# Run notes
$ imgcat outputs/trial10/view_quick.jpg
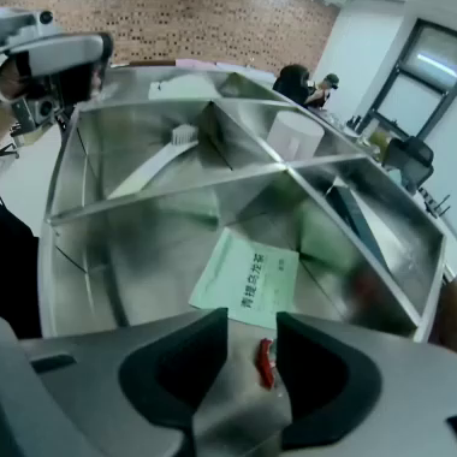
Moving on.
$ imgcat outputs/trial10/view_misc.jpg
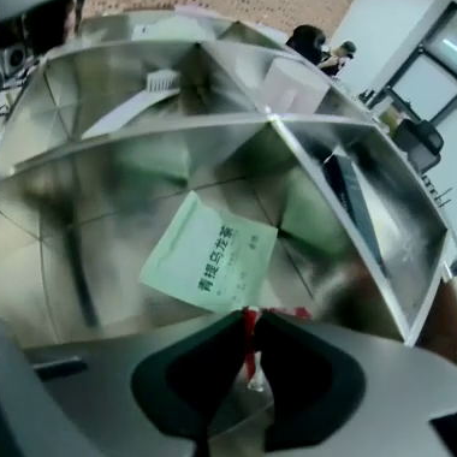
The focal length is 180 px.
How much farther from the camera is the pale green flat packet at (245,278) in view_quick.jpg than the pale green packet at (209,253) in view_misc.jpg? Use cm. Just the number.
2.5
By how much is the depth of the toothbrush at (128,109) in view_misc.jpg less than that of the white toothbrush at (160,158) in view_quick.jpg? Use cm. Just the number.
6.1
